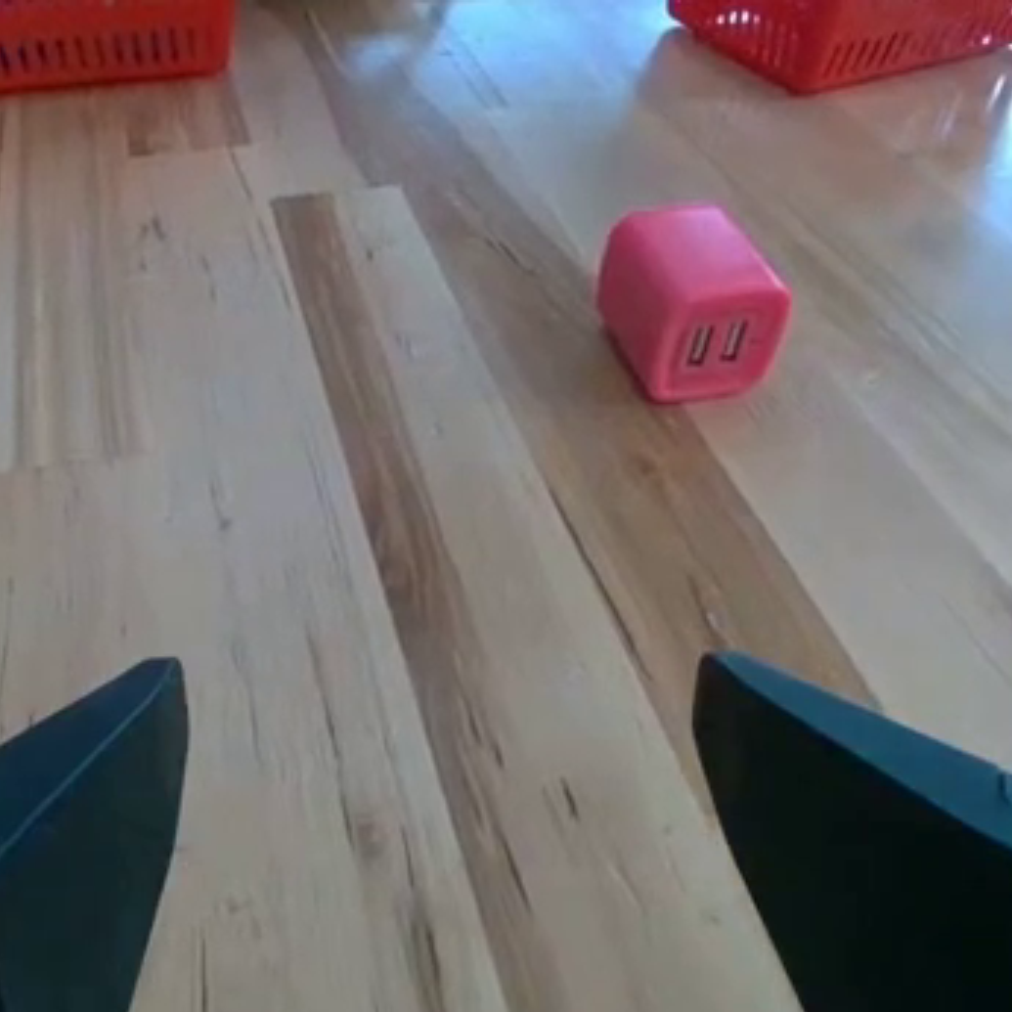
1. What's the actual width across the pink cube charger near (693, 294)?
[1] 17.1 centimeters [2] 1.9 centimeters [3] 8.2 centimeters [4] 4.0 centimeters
[4] 4.0 centimeters
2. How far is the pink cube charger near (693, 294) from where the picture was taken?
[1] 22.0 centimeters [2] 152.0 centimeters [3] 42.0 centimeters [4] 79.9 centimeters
[1] 22.0 centimeters
